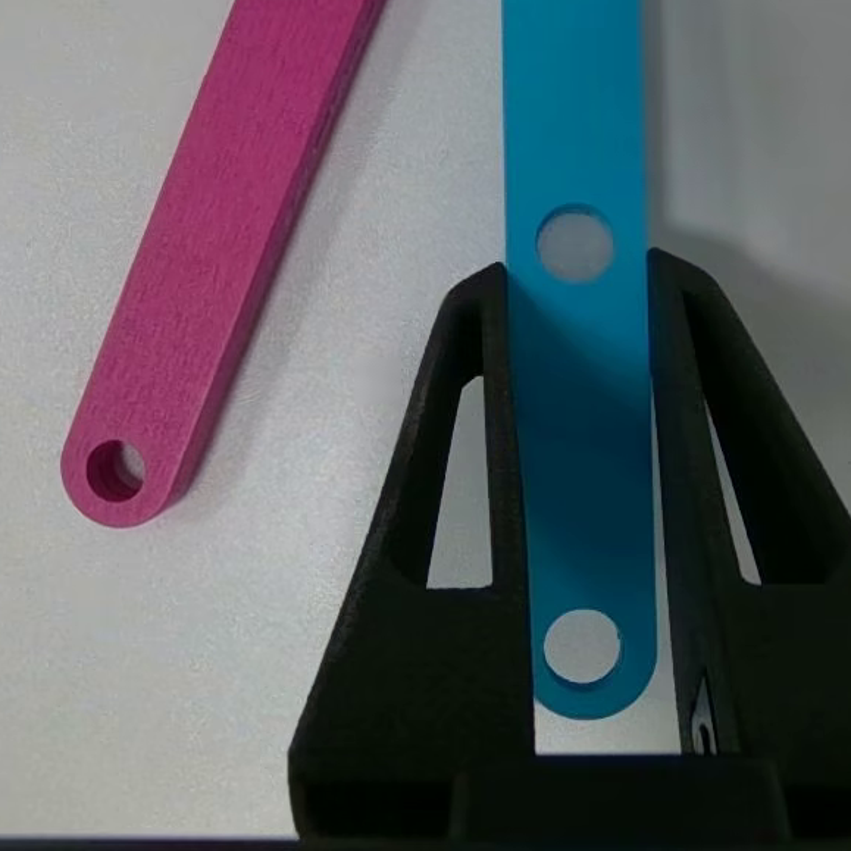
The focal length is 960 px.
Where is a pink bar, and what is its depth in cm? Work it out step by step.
Pixel: (178, 282)
Edges: (187, 121), (314, 171)
Apparent size = √((314 - 187)² + (171 - 121)²) = 136 px
Physical size ≈ 2.0 cm
Depth = focal length × physical size / apparent size = 960 × 2.0 / 136 = 14.1 cm
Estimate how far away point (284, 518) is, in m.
0.14
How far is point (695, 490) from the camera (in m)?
0.10
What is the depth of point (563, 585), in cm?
12.7
